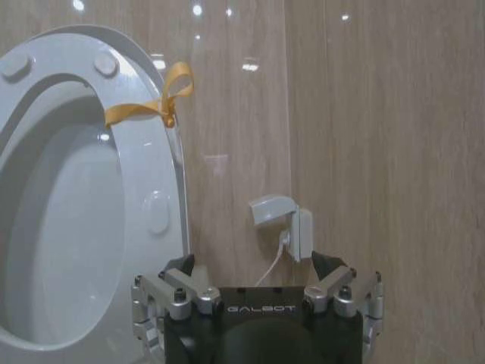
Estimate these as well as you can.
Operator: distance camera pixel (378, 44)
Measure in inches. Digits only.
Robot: 14.2
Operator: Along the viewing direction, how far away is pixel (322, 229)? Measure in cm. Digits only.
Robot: 56.3
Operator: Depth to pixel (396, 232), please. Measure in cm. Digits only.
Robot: 34.0
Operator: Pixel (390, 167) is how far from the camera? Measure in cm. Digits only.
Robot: 34.6
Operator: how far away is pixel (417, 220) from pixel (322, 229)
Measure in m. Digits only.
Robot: 0.266
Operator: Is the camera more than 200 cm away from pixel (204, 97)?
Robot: Nope
